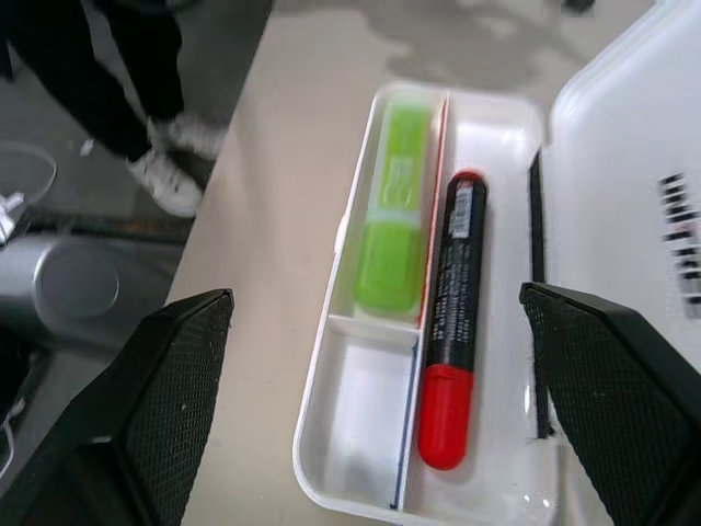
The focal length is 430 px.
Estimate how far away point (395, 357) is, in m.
0.17
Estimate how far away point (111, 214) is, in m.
1.00
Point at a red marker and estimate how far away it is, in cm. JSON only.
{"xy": [446, 391], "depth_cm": 15.3}
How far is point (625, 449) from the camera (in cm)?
6.7
